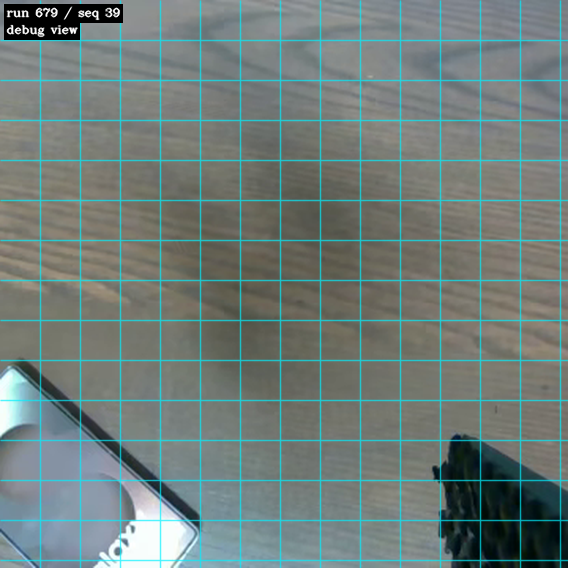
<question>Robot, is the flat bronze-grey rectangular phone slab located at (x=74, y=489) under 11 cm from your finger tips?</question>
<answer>no</answer>
